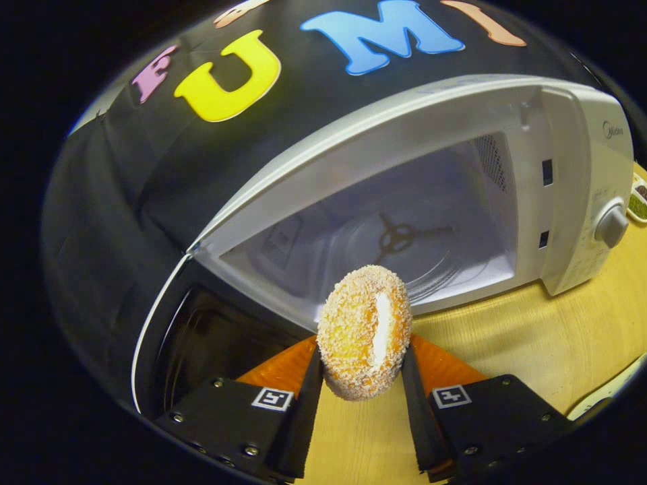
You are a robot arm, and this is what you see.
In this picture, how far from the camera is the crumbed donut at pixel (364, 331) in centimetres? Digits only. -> 10.3
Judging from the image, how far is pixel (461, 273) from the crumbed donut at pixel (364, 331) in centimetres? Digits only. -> 17.0
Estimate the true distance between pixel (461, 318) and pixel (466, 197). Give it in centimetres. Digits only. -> 22.0
